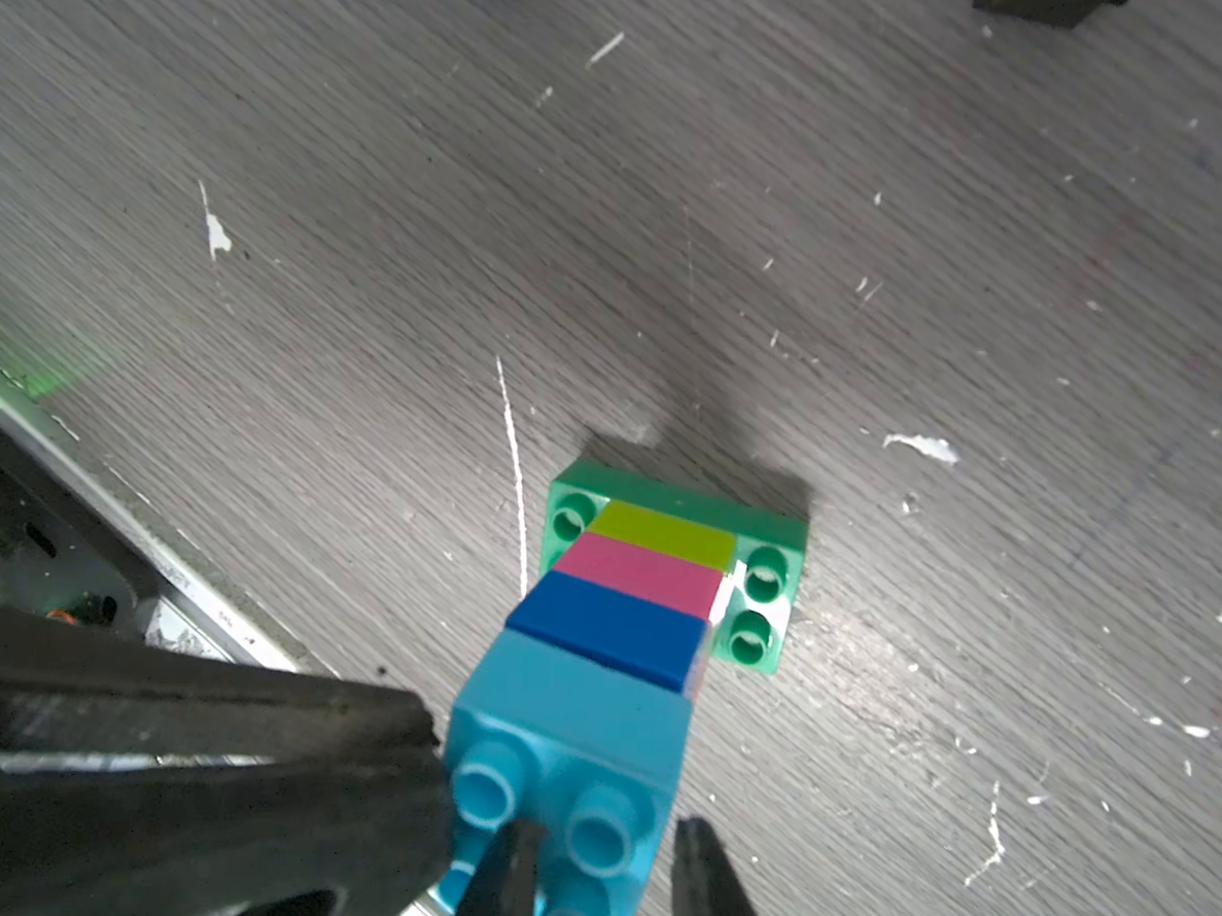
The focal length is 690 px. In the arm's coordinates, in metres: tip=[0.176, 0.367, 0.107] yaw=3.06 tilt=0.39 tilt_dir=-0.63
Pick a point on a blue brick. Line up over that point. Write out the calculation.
Blue brick: pixel (567, 740)
Where the gripper would land: (622, 850)
Error right in the picture ≈ -0.008 m
Error up in the picture ≈ 0.015 m
Picture right, in the arm's axes = (cos(yaw), sin(yaw)) = (cos(3.06), sin(3.06)) = (-0.997, 0.082)
Picture up, in the arm's axes = (-sin(yaw), cos(yaw)) = (-0.082, -0.997)
Move = error right × picture right + error up × picture up = -0.008 × (-0.997, 0.082) + 0.015 × (-0.082, -0.997) = (0.007, -0.016) m
Goal = tip + move = (0.176, 0.367) + (0.007, -0.016) = (0.183, 0.351) m
Length of the move = √(0.007² + (-0.016)²) = 0.017 m
Lined up to begin with (within 0.02 m)? 0.017 < 0.02, so yes
